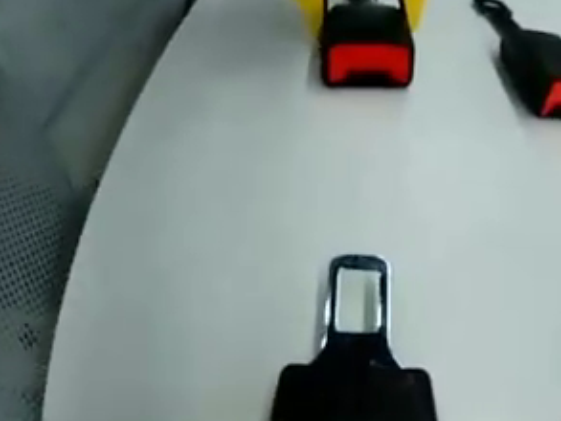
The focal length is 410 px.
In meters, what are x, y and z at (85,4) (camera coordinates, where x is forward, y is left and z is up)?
(0.251, 0.150, 0.158)

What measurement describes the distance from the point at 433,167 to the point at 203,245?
107 mm

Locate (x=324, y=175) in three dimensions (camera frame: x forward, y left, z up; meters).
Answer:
(0.179, -0.019, 0.016)

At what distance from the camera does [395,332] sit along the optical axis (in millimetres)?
133

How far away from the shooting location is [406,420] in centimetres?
9.8

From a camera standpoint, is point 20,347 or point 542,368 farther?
point 20,347

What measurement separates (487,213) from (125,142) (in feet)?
0.624

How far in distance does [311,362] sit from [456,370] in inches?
2.01

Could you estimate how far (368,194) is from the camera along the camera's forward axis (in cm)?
17.0

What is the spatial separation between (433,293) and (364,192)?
0.054 meters

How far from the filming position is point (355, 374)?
0.113 m

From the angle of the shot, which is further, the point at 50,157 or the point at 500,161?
the point at 50,157

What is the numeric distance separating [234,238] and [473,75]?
0.167 meters

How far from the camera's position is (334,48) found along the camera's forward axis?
19.5cm

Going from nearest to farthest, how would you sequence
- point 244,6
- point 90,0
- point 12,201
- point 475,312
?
point 475,312
point 12,201
point 90,0
point 244,6

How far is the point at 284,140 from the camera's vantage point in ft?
0.643

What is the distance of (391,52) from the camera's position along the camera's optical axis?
0.192 metres

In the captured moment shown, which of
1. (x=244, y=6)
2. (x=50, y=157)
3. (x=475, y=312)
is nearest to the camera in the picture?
(x=475, y=312)

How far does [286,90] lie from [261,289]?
12.0 cm

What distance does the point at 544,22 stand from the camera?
25.4cm

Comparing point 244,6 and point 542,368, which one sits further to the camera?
point 244,6

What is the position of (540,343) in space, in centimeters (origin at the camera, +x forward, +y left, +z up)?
(11.9, -9.4, -4.6)

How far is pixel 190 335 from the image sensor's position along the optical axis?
0.474 feet
